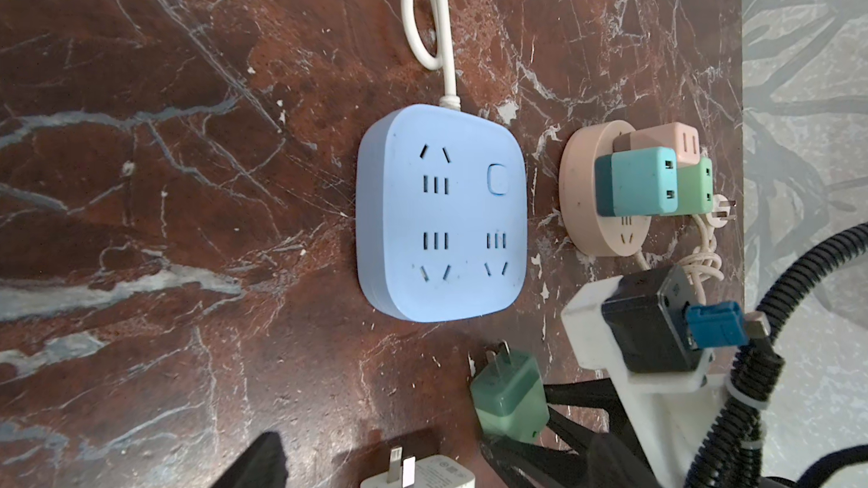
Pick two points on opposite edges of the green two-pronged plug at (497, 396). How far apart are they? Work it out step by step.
Real size ≈ 4.5 cm
Opposite edges: (473, 402), (543, 386)
Size in the image = √((543 - 473)² + (402 - 386)²) = 72 px
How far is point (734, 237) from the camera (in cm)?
59.0
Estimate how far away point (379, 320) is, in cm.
20.4
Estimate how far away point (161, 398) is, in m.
0.145
